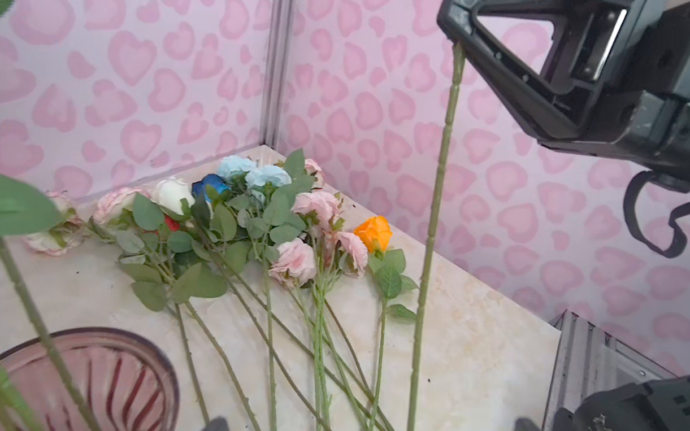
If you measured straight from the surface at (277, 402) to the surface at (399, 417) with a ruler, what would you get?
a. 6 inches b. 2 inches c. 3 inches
a. 6 inches
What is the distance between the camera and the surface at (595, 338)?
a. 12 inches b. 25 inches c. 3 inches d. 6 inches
b. 25 inches
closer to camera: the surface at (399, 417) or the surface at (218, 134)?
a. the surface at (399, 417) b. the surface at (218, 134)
a. the surface at (399, 417)
